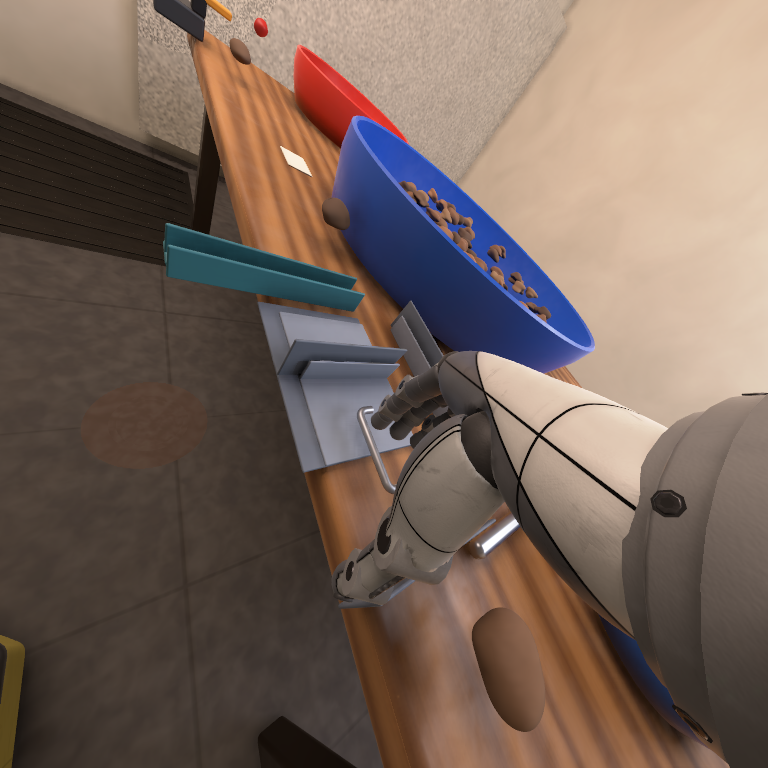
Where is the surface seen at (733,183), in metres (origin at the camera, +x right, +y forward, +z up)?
(1.579, 1.236, 0.906)

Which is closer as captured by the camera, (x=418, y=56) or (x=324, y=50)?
(x=324, y=50)

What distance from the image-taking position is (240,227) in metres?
0.423

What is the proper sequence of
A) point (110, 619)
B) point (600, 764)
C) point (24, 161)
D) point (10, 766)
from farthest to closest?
point (24, 161) → point (110, 619) → point (10, 766) → point (600, 764)

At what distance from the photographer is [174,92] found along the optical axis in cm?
132.1

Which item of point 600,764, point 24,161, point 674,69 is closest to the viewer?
point 600,764

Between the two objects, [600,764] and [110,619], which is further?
[110,619]

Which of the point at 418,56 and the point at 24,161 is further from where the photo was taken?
the point at 418,56

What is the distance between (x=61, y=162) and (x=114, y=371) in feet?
3.478

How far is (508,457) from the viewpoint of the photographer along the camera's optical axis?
0.224ft

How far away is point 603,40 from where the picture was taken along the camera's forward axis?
1567 mm

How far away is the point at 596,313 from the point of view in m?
1.616

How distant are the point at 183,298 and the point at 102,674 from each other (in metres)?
1.097

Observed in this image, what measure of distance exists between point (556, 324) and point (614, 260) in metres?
1.199

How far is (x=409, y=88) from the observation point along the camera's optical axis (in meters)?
1.646

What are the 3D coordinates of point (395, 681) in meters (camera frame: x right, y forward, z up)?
(0.008, 0.188, -0.204)

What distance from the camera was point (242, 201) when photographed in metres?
0.418

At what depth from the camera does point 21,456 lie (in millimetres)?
629

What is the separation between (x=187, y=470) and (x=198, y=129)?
5.866 ft

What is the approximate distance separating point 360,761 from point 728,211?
95.40 inches

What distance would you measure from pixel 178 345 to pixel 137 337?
11.1cm

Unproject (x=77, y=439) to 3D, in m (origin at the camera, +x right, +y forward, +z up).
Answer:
(-0.780, 0.696, -0.141)

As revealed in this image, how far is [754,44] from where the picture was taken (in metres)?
1.187
